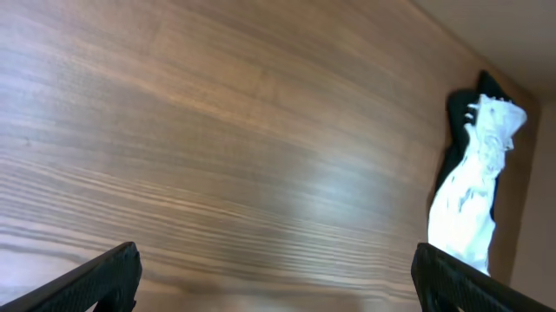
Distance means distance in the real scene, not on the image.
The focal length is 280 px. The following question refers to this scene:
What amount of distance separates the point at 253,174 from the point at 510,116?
0.735 m

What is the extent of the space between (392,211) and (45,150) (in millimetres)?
610

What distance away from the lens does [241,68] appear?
1.450 ft

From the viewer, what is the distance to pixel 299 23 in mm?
483

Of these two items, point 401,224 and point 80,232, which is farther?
point 401,224

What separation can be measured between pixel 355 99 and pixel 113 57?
0.409 meters

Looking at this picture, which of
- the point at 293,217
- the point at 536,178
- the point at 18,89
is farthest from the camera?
the point at 536,178

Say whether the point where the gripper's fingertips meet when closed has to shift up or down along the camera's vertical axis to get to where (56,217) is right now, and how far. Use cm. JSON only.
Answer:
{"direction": "down", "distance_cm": 4.1}

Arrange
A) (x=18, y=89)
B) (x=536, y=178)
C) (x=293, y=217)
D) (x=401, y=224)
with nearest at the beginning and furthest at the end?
(x=18, y=89), (x=293, y=217), (x=401, y=224), (x=536, y=178)

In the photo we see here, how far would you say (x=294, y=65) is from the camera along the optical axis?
48.4 centimetres

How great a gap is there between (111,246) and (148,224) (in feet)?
0.171

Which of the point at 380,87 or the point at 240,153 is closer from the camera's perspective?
the point at 240,153

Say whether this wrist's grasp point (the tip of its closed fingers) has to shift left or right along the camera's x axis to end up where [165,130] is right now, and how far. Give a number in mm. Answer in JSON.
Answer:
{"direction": "left", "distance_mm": 159}

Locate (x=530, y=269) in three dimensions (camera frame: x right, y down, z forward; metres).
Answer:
(0.713, 0.319, 0.791)

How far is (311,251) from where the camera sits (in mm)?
522

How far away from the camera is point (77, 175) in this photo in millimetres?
354

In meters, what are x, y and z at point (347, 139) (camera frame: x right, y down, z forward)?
(0.132, -0.033, 0.544)

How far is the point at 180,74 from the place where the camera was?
401 millimetres

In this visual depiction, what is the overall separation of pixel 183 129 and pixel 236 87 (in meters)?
0.105

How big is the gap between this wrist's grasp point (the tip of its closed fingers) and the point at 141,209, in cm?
35.2

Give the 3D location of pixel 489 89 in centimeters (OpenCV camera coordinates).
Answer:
(54.9, -17.6, 72.7)

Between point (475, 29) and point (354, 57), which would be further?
point (475, 29)

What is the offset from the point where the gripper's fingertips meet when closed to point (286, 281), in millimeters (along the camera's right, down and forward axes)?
(14, 189, 406)

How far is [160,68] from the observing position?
1.277 feet

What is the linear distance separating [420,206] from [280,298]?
0.387 metres

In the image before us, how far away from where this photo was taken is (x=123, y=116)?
373 millimetres

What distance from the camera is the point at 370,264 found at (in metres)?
0.592
